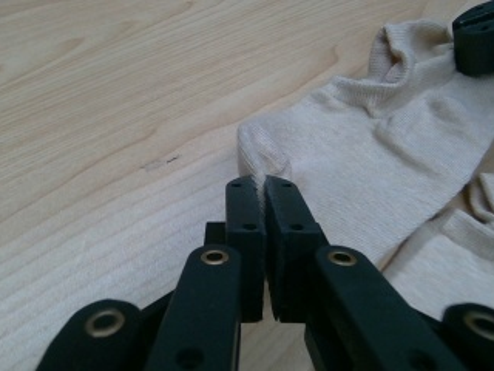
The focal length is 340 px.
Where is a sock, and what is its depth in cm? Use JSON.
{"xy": [378, 144], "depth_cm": 15.5}
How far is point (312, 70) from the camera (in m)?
0.21
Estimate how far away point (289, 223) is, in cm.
8.0
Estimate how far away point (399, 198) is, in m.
0.13
